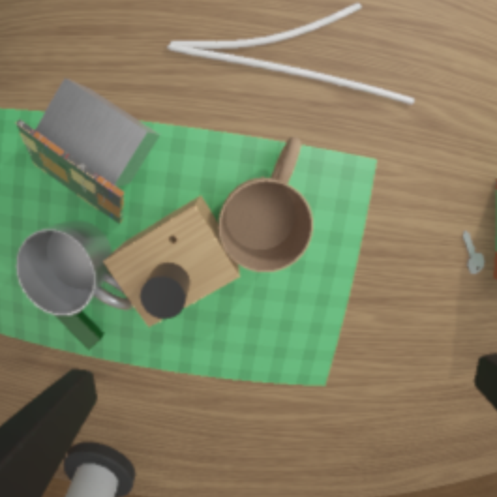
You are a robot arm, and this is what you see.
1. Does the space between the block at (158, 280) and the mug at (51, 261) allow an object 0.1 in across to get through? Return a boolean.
true
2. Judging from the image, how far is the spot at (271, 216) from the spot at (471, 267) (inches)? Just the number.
8.9
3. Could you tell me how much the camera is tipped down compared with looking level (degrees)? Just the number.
75
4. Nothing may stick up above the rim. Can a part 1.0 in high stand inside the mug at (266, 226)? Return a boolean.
true
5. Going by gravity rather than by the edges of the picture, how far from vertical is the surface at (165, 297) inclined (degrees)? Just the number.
90
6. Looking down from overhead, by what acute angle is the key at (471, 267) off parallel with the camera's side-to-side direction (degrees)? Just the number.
61
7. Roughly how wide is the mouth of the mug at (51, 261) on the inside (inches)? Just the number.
2.7
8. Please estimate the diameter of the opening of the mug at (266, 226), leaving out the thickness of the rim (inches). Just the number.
2.6
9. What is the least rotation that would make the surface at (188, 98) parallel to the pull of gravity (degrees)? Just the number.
90
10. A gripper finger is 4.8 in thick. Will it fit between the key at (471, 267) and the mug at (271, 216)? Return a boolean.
true
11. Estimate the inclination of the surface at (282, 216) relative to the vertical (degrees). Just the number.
90
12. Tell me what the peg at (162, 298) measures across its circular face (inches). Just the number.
1.2
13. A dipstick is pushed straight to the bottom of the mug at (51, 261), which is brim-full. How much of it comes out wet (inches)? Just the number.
2.1
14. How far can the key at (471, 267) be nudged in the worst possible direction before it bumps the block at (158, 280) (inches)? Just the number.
9.1
